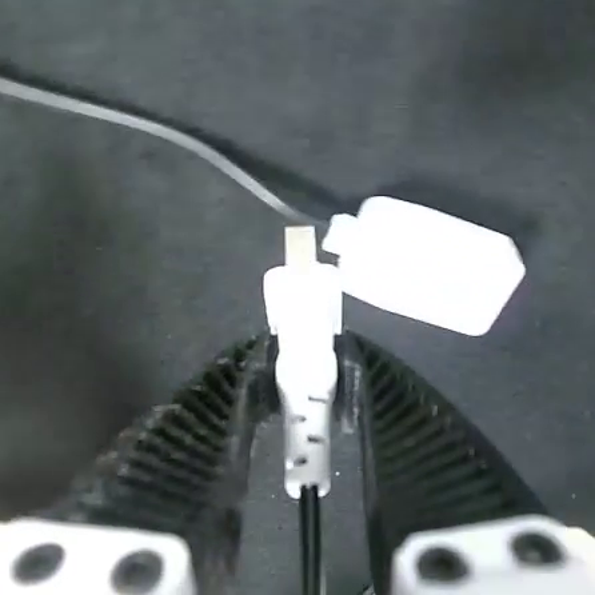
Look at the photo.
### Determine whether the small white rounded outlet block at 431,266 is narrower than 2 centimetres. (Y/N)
N

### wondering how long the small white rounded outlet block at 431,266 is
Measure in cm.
5.9 centimetres

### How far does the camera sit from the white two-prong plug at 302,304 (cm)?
11.7 centimetres

